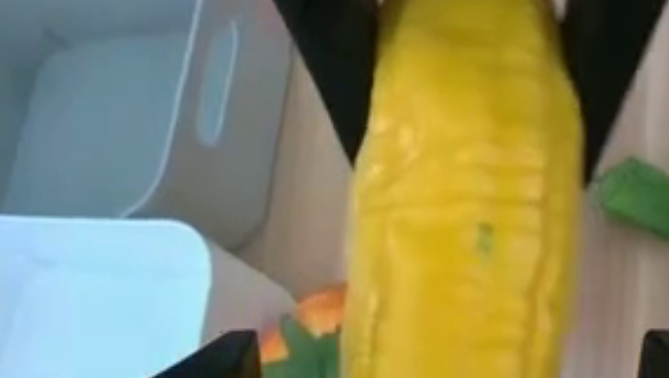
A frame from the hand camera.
In terms of distance to the camera, which is greater: the spot at pixel 160,73 or the spot at pixel 475,254? spot at pixel 160,73
Out of the spot at pixel 12,24 and the spot at pixel 484,55, which is closer in? spot at pixel 484,55
Where along the depth axis is the spot at pixel 625,278, counting from the camera, in cm? Digits only. 28.5
What distance separates the spot at pixel 550,109 from the camera, in cm? Digits only. 11.1
In the actual world, the spot at pixel 625,278 is how far from the spot at pixel 484,55, in cm? Digits only. 20.0
How far apart, point to point, are the spot at pixel 550,109 and the spot at pixel 252,83, in cm? Digits only. 25.9
what depth is the spot at pixel 252,83 at
(in cm) Digits only. 35.8
